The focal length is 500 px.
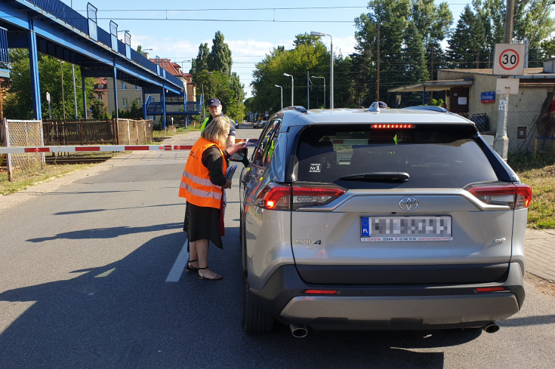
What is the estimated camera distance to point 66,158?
2225cm

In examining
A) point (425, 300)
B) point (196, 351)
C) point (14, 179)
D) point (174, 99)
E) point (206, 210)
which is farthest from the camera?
point (174, 99)

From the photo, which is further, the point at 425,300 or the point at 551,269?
the point at 551,269

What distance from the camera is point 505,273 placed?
3084 mm

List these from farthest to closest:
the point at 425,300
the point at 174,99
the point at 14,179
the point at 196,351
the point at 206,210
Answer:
the point at 174,99, the point at 14,179, the point at 206,210, the point at 196,351, the point at 425,300

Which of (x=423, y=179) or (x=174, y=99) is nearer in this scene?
(x=423, y=179)

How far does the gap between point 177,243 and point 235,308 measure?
2.64 m

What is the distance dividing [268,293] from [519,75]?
7.22 metres

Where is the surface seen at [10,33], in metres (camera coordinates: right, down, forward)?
(-11.64, -6.57, 21.86)

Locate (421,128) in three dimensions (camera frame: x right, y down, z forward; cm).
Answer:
(95, -37, 331)

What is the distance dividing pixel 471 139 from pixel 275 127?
62.8 inches

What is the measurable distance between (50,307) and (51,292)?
0.46m

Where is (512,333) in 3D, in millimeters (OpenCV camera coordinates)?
(1864, 1187, 3986)

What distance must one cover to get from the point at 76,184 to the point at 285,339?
38.4 ft

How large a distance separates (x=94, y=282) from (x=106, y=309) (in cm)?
88

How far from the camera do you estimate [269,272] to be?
3.10 meters

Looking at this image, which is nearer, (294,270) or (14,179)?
(294,270)

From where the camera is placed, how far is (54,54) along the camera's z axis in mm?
27438

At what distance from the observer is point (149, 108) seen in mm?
65000

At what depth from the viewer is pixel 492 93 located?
819 inches

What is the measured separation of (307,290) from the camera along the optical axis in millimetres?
2977

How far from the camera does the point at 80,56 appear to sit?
30.5 meters

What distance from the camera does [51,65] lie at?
73.0 metres
